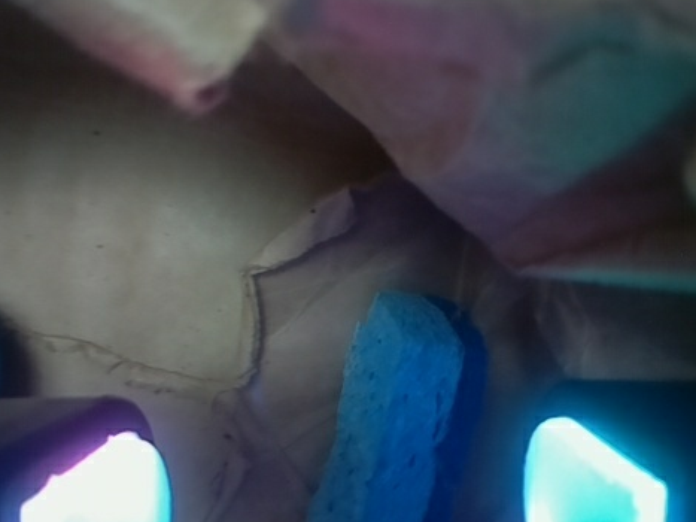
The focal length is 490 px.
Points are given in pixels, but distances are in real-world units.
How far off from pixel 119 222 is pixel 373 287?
0.067 metres

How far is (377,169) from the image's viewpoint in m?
0.128

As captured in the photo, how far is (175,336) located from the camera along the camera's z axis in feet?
0.408

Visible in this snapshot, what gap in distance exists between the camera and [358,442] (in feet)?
0.360

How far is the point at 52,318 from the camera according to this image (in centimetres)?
12.1

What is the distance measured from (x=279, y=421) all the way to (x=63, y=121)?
3.78 inches

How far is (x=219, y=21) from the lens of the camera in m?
0.119

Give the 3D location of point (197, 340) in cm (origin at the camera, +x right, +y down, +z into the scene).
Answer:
(-3.9, 2.1, 12.5)

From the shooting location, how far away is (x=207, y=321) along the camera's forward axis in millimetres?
125

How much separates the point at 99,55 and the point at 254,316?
79mm

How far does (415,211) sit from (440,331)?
33 millimetres

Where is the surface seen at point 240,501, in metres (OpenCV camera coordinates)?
(-0.027, 0.062, 0.123)

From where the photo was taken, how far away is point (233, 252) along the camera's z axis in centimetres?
12.6

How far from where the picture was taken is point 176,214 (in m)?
0.125

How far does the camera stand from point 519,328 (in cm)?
12.1

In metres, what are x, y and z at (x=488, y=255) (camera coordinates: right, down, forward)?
(0.035, -0.001, 0.124)

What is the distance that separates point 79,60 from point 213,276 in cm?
6.7

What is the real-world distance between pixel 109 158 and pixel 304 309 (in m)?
0.064
